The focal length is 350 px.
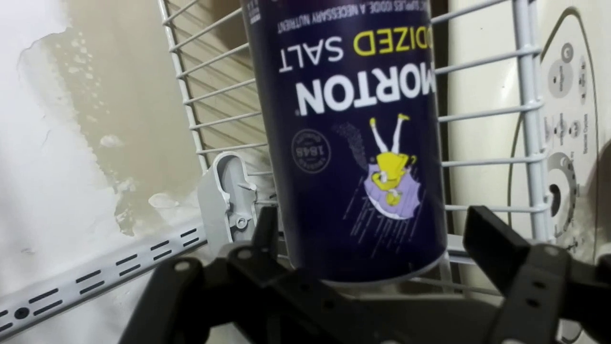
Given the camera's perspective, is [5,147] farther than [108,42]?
No

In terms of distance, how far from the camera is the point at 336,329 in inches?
2.97

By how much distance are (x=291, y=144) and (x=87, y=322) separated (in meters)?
0.28

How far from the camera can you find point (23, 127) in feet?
0.93

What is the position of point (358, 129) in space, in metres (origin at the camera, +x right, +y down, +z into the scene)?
(0.020, -0.017, 0.136)

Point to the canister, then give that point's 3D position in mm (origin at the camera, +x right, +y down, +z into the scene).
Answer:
(353, 144), at (18, -12, 137)

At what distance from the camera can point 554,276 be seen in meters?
0.10

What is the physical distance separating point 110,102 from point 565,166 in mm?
450

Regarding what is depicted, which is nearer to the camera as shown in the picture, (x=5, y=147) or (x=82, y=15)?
(x=5, y=147)

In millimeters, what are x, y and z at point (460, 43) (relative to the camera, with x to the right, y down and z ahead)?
(151, -129, 346)

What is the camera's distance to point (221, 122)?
1.270 feet

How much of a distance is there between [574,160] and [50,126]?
49.3 cm

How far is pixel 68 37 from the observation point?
307 millimetres

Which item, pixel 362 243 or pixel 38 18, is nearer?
pixel 362 243

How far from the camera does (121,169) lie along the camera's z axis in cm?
33.4

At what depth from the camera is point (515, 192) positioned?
33.2cm

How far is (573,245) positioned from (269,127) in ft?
1.26

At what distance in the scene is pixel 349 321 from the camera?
7.8 centimetres
